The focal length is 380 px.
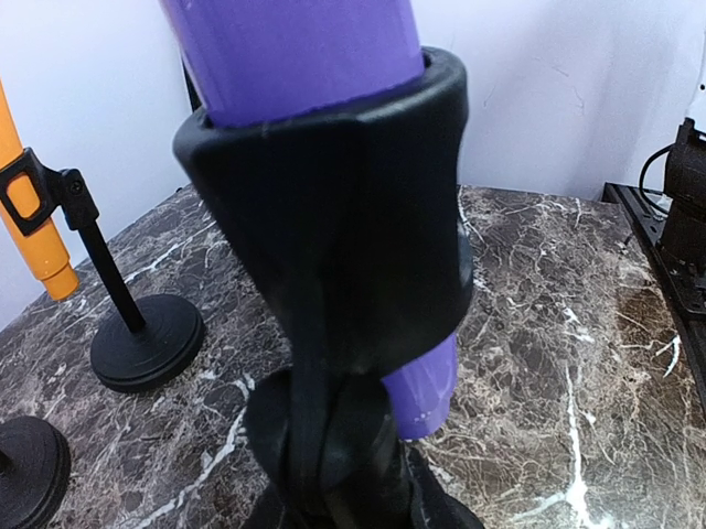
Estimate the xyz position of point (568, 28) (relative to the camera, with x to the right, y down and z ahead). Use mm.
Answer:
(313, -331, 389)

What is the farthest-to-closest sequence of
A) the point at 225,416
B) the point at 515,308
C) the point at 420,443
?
the point at 515,308 > the point at 225,416 > the point at 420,443

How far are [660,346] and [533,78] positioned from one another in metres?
0.403

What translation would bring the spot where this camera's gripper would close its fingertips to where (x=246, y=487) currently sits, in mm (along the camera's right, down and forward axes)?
(-61, 79, 103)

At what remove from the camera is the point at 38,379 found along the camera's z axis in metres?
0.270

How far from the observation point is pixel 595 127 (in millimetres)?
453

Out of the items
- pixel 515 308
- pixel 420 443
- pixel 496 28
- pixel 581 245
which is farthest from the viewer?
pixel 496 28

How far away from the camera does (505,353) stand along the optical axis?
26.1 centimetres

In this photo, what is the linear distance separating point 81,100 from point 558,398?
2.193ft

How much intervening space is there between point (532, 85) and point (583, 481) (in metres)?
0.504

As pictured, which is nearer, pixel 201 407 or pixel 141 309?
pixel 201 407

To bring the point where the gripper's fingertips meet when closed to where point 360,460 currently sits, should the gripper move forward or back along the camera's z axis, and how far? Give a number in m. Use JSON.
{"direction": "back", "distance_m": 0.042}

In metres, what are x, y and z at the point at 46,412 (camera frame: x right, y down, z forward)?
(-0.255, 0.126, 0.239)

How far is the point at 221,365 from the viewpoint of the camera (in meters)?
0.281

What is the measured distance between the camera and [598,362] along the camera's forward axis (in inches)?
9.28

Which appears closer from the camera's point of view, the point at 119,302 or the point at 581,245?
the point at 119,302

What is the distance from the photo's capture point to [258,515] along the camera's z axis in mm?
62

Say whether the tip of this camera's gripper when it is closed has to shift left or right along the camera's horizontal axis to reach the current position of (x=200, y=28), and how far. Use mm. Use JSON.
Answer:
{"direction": "left", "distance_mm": 21}

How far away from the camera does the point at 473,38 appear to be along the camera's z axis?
17.83 inches

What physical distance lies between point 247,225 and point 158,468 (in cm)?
23.5

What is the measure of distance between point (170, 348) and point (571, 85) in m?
0.592

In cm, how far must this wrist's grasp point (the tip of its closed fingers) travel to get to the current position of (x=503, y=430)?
16.0

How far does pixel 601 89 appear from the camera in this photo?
418 mm

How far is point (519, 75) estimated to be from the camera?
0.459 m

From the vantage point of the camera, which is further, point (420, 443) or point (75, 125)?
point (75, 125)

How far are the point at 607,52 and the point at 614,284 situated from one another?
1.141ft

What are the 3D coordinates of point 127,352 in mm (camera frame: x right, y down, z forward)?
(-178, 71, 272)
